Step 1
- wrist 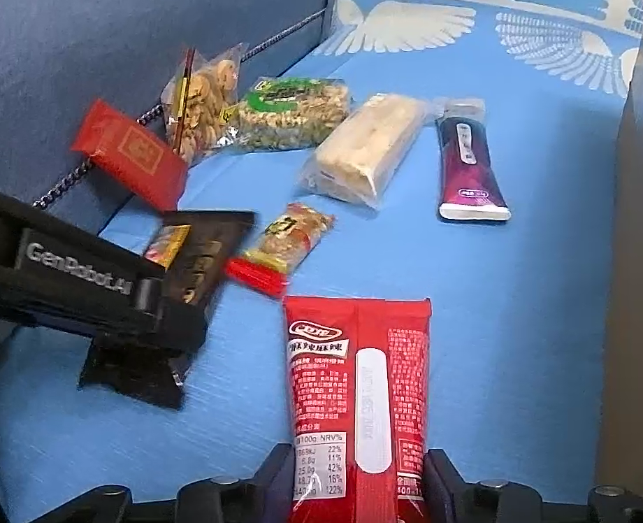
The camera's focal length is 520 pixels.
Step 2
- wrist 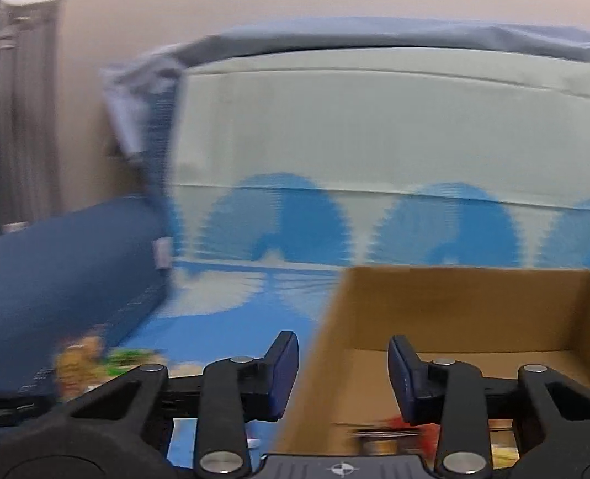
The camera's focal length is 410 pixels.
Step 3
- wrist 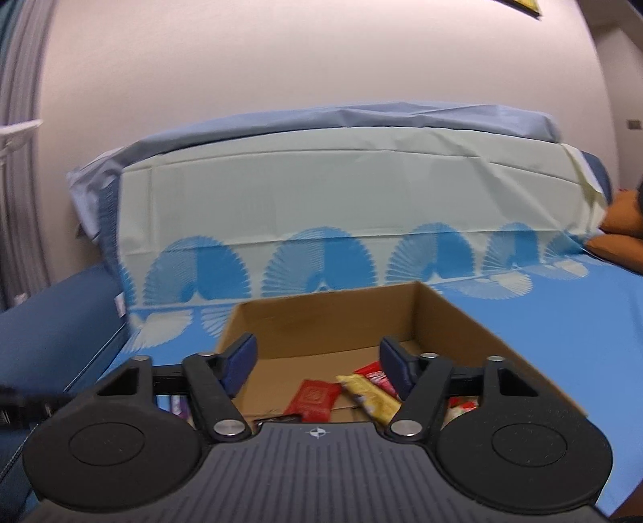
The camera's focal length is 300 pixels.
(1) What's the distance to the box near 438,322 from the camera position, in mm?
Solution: 375 mm
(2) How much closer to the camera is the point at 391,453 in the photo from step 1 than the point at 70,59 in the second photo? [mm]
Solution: 790 mm
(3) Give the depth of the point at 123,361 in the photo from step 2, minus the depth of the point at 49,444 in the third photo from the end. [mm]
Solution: 238 mm
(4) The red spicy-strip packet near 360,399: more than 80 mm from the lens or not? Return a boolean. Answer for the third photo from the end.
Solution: True
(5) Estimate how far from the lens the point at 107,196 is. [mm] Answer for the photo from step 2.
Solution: 977 mm
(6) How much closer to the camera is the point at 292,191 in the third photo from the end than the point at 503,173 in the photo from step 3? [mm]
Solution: 430 mm
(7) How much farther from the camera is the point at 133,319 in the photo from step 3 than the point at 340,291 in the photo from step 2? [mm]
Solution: 262 mm
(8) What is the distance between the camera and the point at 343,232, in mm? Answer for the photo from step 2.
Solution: 680 mm
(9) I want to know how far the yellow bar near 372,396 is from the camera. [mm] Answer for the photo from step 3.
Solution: 314 mm
